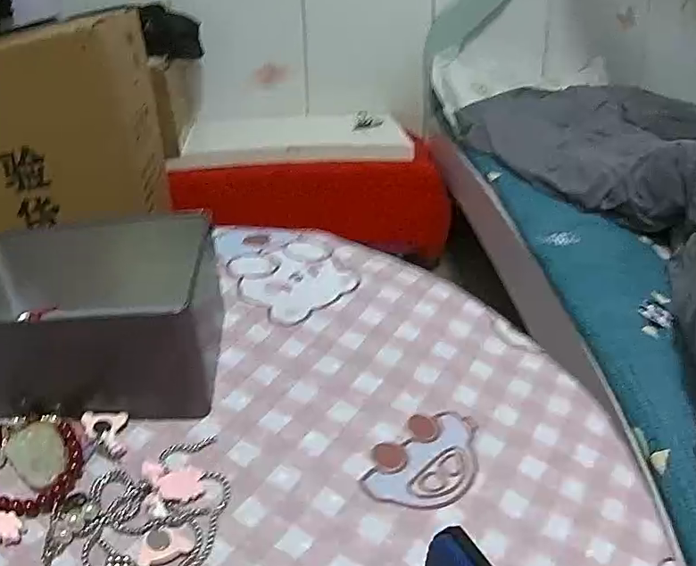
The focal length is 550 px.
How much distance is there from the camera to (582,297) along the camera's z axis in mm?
888

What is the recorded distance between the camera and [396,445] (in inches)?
10.12

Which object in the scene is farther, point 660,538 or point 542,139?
point 542,139

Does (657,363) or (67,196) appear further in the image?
(67,196)

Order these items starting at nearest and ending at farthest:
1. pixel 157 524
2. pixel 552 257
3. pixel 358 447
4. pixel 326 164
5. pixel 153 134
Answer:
pixel 157 524, pixel 358 447, pixel 552 257, pixel 153 134, pixel 326 164

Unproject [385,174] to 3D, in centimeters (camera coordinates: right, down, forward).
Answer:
(11.0, -29.2, 147.5)

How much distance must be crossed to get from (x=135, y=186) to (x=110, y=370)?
0.913m

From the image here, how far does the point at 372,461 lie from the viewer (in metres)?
0.247

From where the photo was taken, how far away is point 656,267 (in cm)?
99.8

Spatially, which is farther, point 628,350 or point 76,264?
point 628,350

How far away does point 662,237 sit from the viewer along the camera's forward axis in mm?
1085

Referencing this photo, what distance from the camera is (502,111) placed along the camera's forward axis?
4.586ft

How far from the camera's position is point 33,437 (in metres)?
0.235

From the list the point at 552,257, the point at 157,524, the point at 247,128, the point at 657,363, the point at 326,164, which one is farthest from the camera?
the point at 247,128

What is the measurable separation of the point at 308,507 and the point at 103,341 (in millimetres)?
118

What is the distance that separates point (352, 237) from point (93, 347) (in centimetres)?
136.7

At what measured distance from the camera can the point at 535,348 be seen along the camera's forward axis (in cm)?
32.4

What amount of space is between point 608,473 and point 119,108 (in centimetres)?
100.5

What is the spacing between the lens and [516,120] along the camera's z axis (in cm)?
135.8

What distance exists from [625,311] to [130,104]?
1.003 metres

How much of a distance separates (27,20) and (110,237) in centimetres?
147.0

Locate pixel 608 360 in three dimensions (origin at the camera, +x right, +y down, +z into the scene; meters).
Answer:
(0.405, 0.097, 0.774)

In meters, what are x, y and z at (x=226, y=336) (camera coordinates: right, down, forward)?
(-0.071, 0.031, 0.315)
